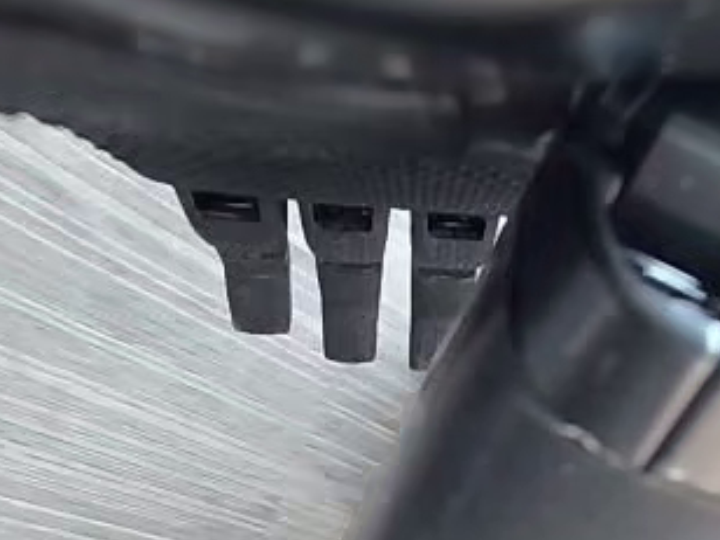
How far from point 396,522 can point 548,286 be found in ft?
0.086

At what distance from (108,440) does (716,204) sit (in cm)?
65.7

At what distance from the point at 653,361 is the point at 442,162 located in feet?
0.104

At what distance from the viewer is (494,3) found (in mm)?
47

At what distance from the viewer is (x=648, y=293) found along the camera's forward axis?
4.6 cm

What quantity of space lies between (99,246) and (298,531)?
0.336m

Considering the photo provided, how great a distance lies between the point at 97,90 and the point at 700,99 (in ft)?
0.150

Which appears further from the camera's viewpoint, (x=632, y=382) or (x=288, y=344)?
(x=288, y=344)

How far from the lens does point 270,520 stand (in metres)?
0.711

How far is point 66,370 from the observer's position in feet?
2.055

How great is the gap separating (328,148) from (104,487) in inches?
25.05

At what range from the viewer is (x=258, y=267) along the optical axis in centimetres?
13.5

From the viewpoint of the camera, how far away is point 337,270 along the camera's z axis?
15.0 cm

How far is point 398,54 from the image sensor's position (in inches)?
2.04

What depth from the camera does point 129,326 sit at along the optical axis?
2.152 feet

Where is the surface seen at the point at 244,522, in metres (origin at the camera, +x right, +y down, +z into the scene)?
(-0.116, 0.252, 0.697)

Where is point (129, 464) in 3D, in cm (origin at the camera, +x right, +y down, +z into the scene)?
(-20.3, 17.5, 64.5)

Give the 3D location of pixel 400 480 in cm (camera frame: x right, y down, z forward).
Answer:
(0.4, 1.9, 6.3)

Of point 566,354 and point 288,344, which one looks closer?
point 566,354

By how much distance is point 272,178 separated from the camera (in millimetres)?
86
